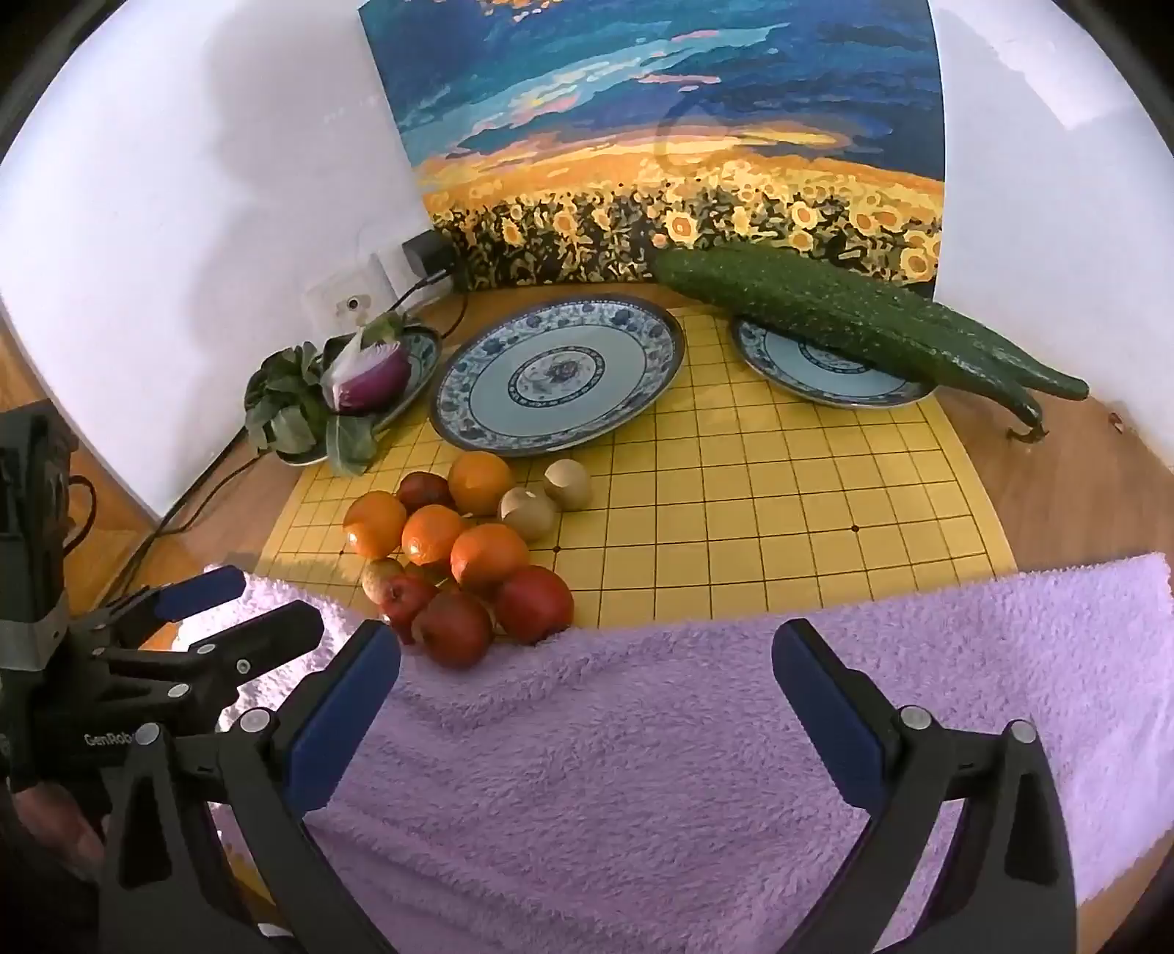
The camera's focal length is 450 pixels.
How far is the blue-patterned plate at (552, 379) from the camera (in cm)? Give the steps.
True size ≈ 17.5 cm
Edges: (431, 417), (681, 334)
Size in the image = √((681 - 431)² + (417 - 334)²) = 263 px
Depth = focal length × true size / size in the image = 450 × 17.5 / 263 = 29.9 cm
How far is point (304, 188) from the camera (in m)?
0.32
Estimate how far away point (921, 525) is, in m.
0.17
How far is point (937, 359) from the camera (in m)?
0.19
